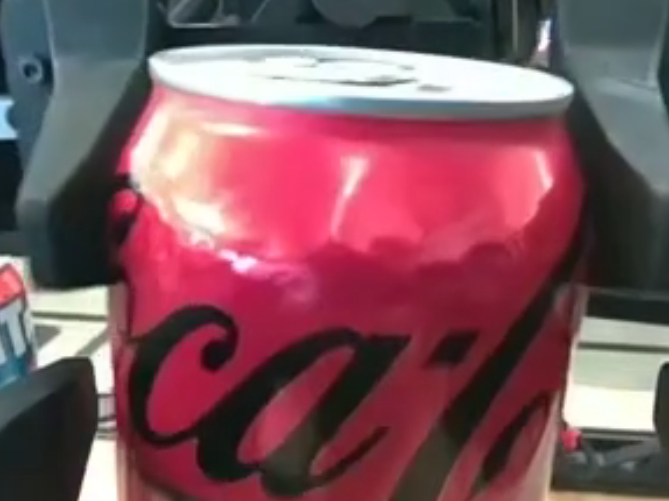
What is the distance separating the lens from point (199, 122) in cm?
8.4

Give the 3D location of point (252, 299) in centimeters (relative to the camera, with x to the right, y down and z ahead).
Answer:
(-0.9, 0.5, 7.9)

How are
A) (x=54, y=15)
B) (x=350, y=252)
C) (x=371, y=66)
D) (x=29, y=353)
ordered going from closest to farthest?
(x=350, y=252) → (x=371, y=66) → (x=54, y=15) → (x=29, y=353)

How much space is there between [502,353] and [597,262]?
21 millimetres

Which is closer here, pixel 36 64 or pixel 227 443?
pixel 227 443

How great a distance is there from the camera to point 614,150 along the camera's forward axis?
9.4 cm

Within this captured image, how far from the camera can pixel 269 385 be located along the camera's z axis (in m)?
0.08

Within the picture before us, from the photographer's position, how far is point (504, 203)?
8.2 cm

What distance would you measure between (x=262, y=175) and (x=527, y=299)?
32 millimetres

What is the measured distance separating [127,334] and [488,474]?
0.152ft

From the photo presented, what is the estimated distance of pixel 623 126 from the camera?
98 millimetres

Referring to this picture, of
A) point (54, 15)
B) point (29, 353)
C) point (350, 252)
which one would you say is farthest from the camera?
point (29, 353)

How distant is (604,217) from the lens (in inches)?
3.75

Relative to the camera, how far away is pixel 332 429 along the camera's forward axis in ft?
0.27

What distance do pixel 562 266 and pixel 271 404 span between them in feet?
0.12

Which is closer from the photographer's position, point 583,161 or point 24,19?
point 583,161

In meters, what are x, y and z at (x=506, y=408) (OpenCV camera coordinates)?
(0.020, 0.018, 0.087)

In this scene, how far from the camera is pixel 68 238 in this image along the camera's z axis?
89 mm

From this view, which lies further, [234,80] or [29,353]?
[29,353]

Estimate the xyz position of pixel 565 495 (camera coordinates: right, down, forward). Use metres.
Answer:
(0.188, 0.200, 0.619)

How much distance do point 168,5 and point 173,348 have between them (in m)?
0.10

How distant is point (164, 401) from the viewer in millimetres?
87
